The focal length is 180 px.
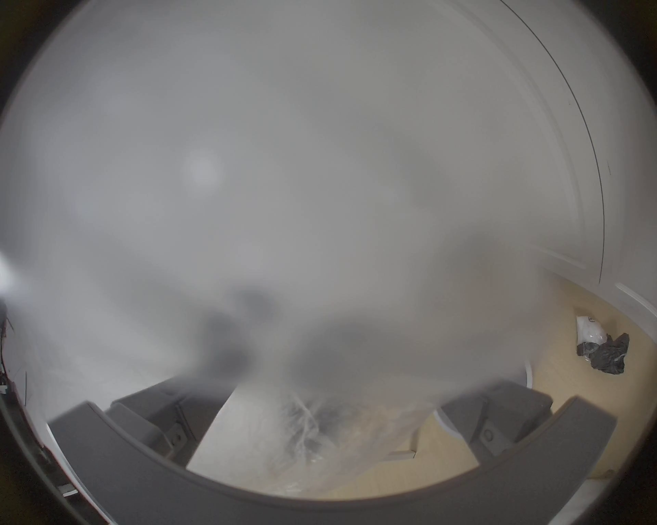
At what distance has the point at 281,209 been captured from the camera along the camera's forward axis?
0.180m

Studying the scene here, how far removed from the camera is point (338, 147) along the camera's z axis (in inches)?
6.58

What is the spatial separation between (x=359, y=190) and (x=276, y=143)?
0.108m

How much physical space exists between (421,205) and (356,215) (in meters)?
0.076

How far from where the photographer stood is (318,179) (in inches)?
6.77

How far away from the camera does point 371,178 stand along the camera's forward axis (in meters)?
0.172

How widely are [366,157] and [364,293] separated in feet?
0.502

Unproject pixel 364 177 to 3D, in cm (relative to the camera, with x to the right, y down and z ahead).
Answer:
(3.8, -9.0, 17.2)

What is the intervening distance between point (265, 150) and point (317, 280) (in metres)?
0.160

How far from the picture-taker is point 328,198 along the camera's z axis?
0.577ft

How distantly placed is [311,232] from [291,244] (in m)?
0.026

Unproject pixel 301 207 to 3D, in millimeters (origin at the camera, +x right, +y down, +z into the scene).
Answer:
(-27, -59, 179)

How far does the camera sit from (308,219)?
0.182m

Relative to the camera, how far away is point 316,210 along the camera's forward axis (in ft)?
0.589

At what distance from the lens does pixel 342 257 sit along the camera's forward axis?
7.69 inches

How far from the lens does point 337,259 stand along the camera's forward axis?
0.196 metres

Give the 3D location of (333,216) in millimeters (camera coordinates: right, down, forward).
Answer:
(5, -49, 181)

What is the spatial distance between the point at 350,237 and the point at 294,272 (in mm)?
73
